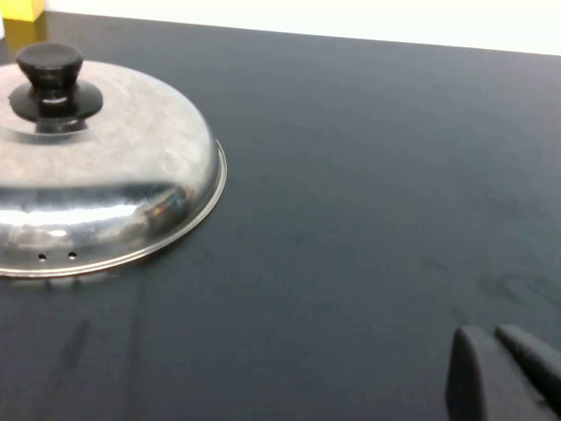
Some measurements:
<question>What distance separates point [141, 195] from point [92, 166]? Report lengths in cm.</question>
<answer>3.3 centimetres</answer>
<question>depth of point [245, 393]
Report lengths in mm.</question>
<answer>268 millimetres</answer>
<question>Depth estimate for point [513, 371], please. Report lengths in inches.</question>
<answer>3.7 inches</answer>
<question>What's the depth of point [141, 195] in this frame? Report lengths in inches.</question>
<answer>12.9 inches</answer>
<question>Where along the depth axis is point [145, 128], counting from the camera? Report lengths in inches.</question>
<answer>14.2 inches</answer>
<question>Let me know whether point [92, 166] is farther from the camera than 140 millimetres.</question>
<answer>yes</answer>
